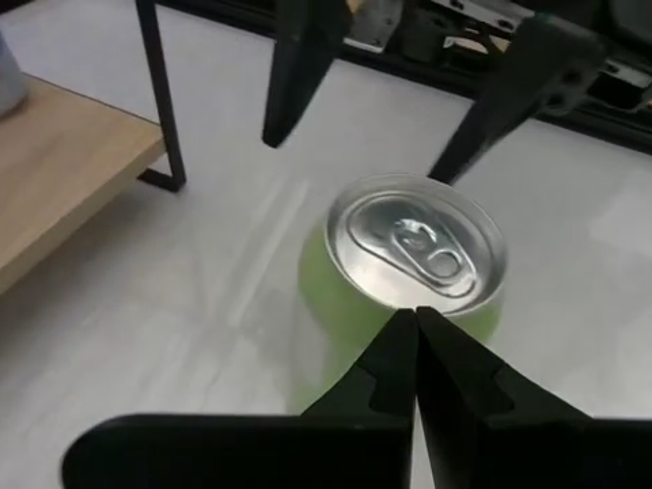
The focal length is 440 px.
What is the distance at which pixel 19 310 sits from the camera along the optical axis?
227 mm

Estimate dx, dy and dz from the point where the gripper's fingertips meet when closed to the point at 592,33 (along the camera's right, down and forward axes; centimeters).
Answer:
(6.0, -8.5, 1.8)

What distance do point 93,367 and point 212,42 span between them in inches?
12.48

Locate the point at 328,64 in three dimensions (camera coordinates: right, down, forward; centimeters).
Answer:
(0.1, -7.2, 17.8)

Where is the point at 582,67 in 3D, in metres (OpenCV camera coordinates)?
(0.081, -0.056, 0.131)

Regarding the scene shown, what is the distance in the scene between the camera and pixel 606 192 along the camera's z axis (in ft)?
1.107

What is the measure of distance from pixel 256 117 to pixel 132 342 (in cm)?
19.9

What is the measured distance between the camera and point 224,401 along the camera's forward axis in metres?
0.206

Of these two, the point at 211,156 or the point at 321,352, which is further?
the point at 211,156

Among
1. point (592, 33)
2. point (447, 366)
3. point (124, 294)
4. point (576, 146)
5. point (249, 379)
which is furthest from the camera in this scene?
point (576, 146)

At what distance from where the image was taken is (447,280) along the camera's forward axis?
127mm

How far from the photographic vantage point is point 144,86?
1.183 feet

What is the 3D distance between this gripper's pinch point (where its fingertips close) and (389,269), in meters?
0.023

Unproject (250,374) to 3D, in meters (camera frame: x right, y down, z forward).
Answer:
(-0.036, 0.063, 0.215)

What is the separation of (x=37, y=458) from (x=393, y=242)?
0.555 feet

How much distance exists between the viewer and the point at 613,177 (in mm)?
352

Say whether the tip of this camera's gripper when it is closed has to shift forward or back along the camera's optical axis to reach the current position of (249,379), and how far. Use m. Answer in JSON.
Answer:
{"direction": "forward", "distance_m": 0.106}

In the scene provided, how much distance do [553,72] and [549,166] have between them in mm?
247

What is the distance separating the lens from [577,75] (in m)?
0.135

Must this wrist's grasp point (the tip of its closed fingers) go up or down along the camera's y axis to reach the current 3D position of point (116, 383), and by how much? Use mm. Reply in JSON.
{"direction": "down", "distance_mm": 43}

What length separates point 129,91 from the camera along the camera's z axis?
13.97 inches

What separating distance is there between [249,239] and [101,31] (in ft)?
0.895

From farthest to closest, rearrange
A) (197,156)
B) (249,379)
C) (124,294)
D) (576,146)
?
(576,146)
(197,156)
(124,294)
(249,379)

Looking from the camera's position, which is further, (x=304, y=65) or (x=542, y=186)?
(x=542, y=186)

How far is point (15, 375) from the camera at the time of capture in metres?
0.206

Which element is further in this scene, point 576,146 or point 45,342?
point 576,146

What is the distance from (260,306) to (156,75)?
5.12 inches
